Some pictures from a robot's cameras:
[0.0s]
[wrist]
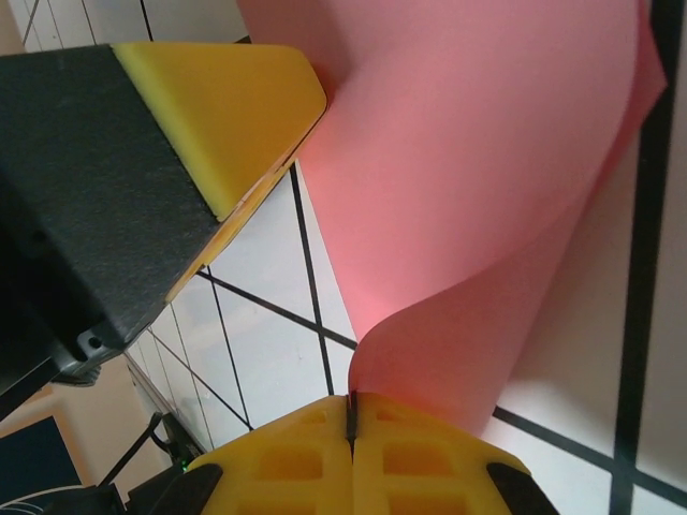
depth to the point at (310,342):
17 centimeters
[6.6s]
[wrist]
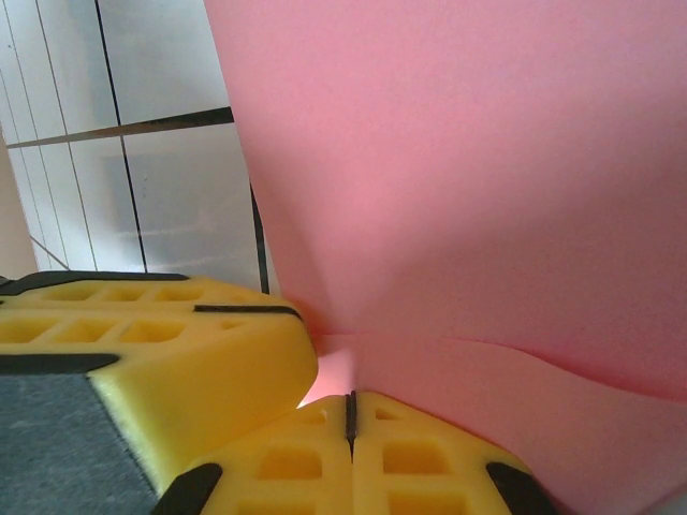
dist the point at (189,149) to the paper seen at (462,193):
10 centimeters
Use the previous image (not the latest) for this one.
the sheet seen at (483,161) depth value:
8 centimeters
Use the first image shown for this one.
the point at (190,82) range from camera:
8 centimeters
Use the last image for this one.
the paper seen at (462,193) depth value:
6 centimeters
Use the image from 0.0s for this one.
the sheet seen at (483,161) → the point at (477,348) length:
4 centimeters
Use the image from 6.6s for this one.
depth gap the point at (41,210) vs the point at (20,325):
30 centimeters
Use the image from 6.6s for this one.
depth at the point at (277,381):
8 centimeters
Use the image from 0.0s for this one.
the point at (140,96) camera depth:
7 centimeters
